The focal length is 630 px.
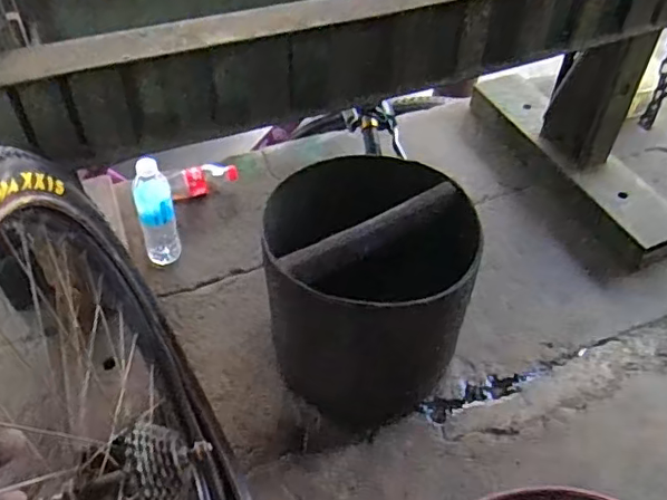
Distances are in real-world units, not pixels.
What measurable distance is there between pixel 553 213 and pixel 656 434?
0.448m

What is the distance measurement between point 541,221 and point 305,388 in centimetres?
57.8

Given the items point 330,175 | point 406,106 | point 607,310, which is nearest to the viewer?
point 330,175

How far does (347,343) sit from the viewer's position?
3.200ft

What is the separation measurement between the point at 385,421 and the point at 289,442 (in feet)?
0.490

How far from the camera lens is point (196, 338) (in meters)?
1.076

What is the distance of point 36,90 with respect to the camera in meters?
0.654

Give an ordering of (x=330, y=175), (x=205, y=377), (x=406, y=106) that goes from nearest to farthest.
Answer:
(x=330, y=175) → (x=205, y=377) → (x=406, y=106)

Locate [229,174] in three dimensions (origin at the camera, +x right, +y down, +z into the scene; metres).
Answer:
(-0.216, -0.156, 1.315)

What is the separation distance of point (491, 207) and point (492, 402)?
439mm

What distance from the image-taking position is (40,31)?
0.810 metres

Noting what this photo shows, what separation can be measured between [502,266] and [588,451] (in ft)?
1.183

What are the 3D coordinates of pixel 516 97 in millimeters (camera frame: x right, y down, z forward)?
(422, -350, 1457)

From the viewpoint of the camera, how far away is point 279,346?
3.328 ft

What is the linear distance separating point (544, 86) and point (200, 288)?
0.930 metres

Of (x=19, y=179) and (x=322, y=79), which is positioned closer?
(x=19, y=179)

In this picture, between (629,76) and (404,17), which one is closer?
(404,17)

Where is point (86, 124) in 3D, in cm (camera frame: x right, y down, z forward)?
(-27.4, -13.9, 70.4)

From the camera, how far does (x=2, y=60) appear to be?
64.6 cm

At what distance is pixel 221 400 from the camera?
3.295 ft

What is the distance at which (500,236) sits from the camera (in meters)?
1.225

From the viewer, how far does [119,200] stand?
127.0 cm
